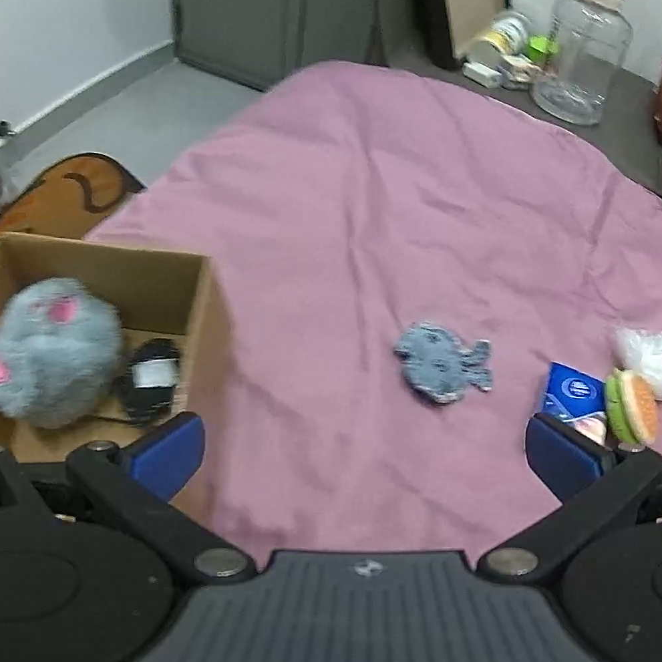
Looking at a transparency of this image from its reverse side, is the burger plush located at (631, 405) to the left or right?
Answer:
left
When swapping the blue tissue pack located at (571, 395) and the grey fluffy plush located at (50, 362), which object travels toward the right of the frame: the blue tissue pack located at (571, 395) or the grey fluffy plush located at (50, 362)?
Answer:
the grey fluffy plush
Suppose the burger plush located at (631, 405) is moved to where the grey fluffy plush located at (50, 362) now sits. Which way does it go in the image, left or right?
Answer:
left
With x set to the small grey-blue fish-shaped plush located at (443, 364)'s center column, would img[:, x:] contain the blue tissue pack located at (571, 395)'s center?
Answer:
yes
